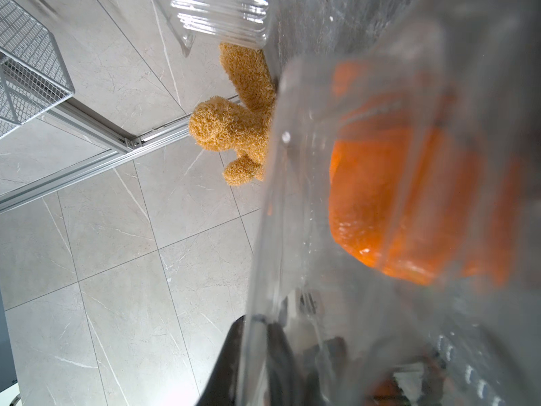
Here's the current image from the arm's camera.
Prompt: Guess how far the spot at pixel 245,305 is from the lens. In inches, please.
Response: Approximately 23.6in.

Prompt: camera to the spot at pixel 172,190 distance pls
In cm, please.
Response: Approximately 63.5cm.

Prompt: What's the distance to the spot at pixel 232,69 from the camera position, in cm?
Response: Approximately 37.1cm.

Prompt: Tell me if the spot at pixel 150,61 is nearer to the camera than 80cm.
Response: Yes.

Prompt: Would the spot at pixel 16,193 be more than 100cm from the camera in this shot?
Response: No.

